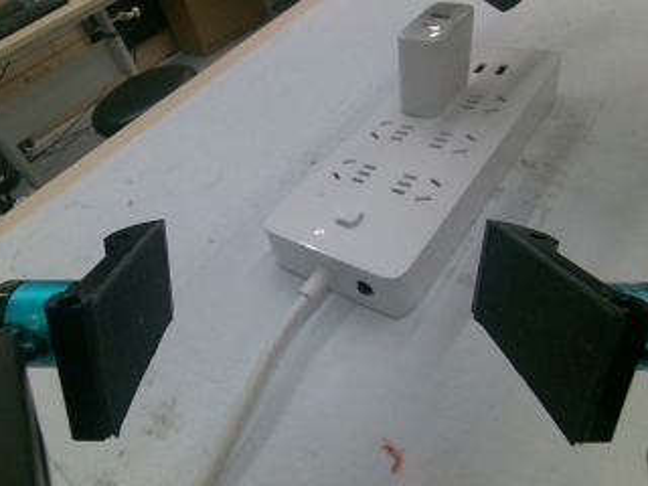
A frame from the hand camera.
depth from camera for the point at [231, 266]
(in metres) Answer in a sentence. Measured from the camera, the point at [231, 266] is 0.264 m away.
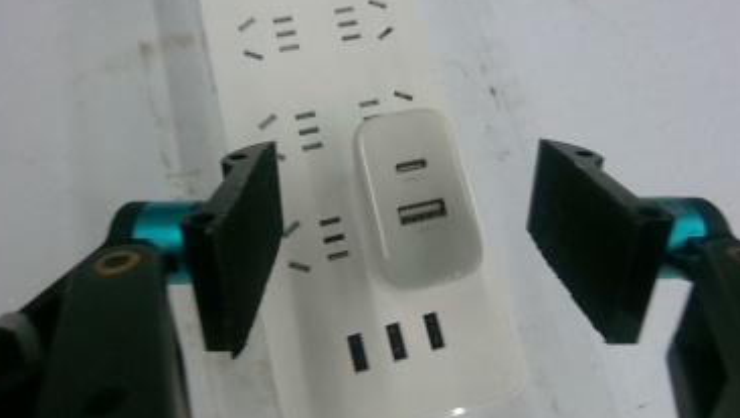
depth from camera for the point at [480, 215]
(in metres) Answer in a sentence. Measured from the camera, the point at [480, 215] is 0.198 m away.
